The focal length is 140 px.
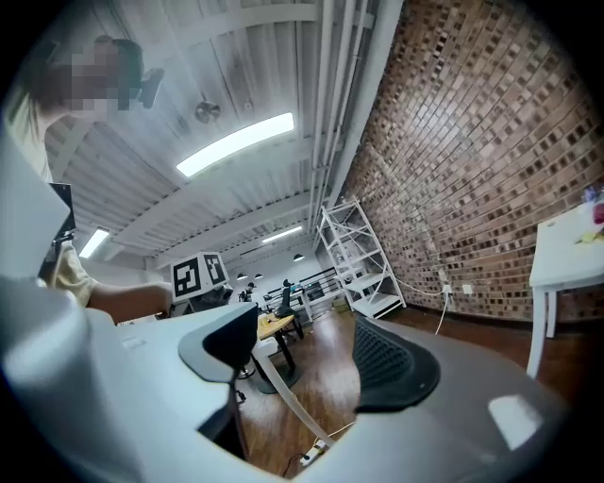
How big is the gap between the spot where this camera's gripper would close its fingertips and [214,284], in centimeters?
15.9

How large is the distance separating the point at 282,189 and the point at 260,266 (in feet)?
8.501

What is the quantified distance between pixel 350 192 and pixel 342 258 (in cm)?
138.7

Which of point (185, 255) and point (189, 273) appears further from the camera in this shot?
point (185, 255)

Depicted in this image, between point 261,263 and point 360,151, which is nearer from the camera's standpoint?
point 360,151

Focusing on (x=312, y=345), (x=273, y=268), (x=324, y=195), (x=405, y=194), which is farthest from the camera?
(x=273, y=268)

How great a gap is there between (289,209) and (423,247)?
2.826 metres

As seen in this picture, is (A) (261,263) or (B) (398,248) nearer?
(B) (398,248)

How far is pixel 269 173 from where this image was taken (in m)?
2.429

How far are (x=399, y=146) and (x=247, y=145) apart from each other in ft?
4.762

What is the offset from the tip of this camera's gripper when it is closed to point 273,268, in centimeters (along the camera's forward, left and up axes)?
(437.3, 95.1, -98.7)

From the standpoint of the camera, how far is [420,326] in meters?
1.180

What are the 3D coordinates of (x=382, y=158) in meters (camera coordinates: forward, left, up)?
(1.353, -0.888, 0.872)

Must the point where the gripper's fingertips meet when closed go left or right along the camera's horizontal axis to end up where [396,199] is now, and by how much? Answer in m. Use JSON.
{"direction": "right", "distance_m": 1.066}

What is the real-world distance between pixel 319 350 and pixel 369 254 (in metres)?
1.591

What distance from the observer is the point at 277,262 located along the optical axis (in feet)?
15.064

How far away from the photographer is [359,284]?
1.971 metres

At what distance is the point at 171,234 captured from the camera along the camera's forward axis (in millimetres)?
2710

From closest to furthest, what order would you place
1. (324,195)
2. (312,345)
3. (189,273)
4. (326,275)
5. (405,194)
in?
(189,273)
(405,194)
(312,345)
(324,195)
(326,275)

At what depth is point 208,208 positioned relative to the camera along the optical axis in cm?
260.0

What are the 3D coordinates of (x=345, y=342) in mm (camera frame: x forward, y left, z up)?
(1630, -583, -1453)

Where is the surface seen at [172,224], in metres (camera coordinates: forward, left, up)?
(2.425, 2.805, 0.260)

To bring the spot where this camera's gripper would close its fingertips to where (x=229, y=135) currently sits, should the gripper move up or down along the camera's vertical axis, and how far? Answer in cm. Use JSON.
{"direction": "up", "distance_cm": 92.2}

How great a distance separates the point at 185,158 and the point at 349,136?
6.498 feet

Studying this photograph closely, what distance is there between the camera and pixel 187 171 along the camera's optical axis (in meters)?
1.096

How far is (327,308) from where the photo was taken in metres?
3.468

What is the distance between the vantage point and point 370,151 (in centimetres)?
148.6
